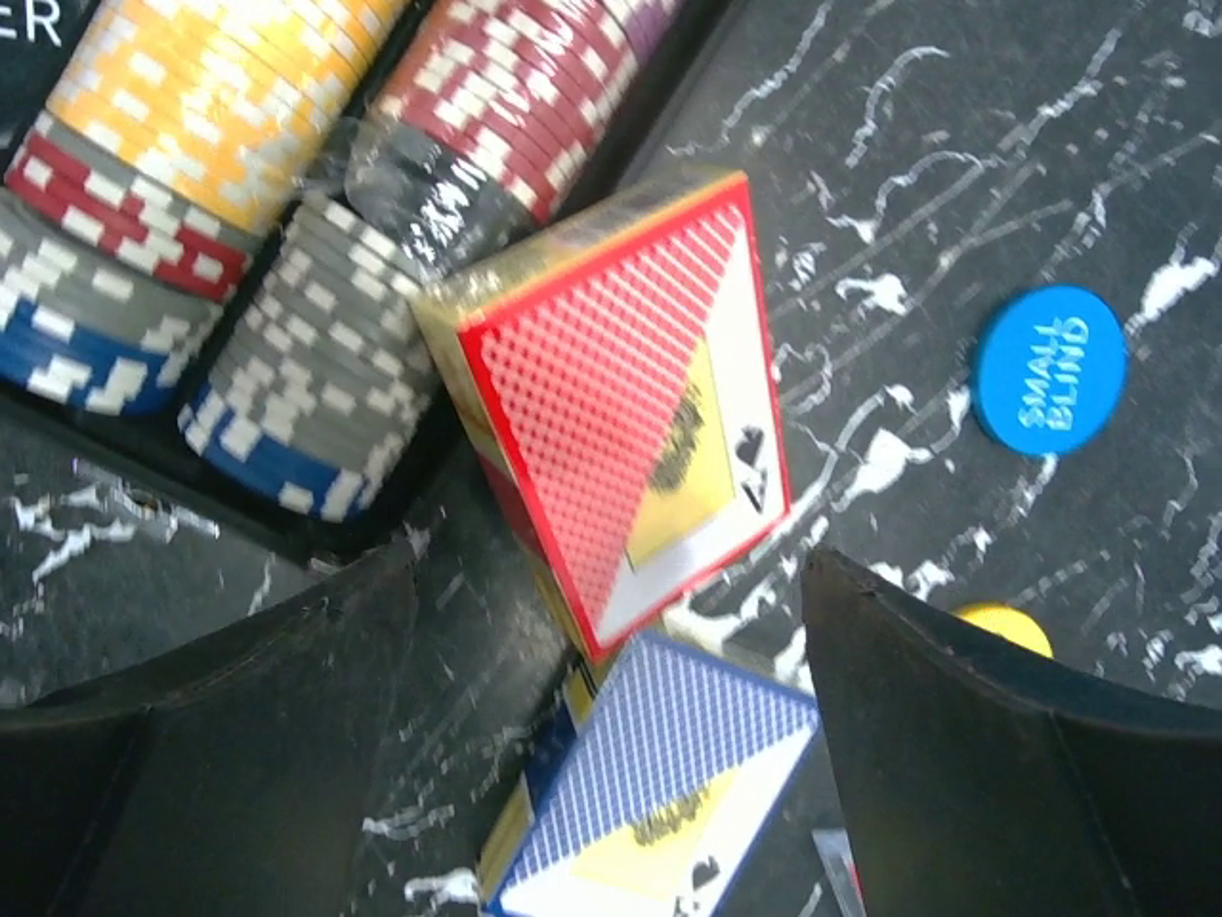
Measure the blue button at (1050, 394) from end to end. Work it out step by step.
Actual size ≈ 4.9 cm
Endpoints: (1050, 287), (1050, 453)
Size in the image = 453 − 287 = 166 px
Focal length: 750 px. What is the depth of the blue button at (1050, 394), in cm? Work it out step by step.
Depth = focal length × actual size / size in the image = 750 × 4.9 / 166 = 22.1 cm
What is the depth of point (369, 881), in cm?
21.1
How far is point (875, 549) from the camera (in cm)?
22.5
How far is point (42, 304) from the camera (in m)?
0.124
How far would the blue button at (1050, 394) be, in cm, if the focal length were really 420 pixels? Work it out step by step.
Depth = focal length × actual size / size in the image = 420 × 4.9 / 166 = 12.4 cm
